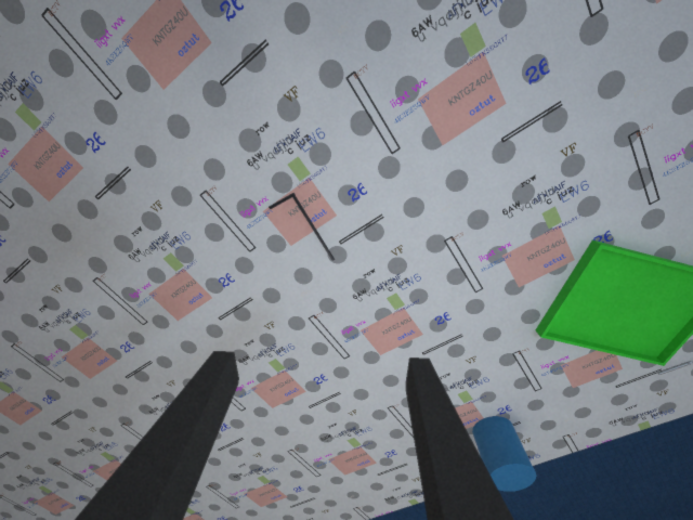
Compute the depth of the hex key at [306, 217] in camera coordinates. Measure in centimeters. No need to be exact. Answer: about 28 centimeters
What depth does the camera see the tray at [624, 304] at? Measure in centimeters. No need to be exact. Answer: about 30 centimeters
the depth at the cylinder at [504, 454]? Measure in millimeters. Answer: about 336 millimeters
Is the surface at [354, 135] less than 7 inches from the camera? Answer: no
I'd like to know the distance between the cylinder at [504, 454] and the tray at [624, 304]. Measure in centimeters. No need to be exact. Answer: about 19 centimeters
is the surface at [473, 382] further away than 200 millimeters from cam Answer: yes
